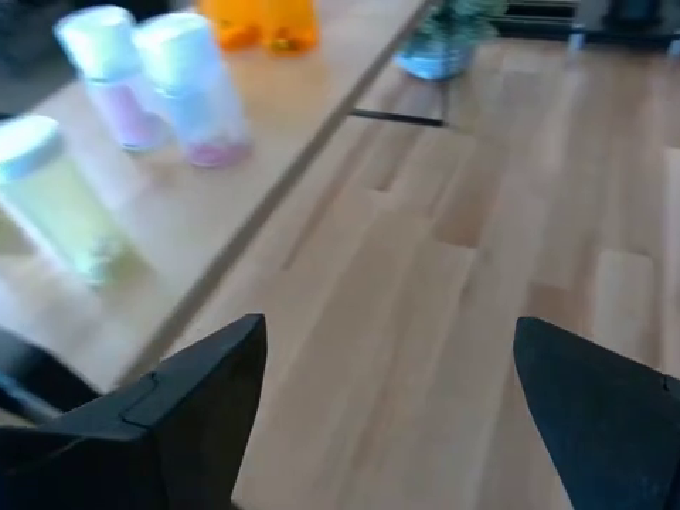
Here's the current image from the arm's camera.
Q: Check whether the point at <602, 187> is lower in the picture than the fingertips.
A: No.
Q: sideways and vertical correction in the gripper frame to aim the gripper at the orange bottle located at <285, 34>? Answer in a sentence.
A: The alignment correction needed for the orange bottle located at <285, 34> in the end effector's frame is 5.8 cm left and 9.1 cm up.
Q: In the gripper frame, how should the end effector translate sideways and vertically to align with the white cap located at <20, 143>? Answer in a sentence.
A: In the gripper frame, pointing the fingers straight at the white cap located at <20, 143> calls for a shift of 11.4 cm left and 4.1 cm up.
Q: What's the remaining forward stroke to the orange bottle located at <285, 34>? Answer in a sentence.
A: The approach-axis offset between the TCP and the orange bottle located at <285, 34> is 23.0 cm.
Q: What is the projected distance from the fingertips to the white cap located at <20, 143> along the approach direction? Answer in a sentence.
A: The gripper's remaining advance to be level with the white cap located at <20, 143> is 4.6 cm.
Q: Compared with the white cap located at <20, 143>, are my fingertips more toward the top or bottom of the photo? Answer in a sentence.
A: The fingertips are nearer the bottom of the photo than the white cap located at <20, 143>.
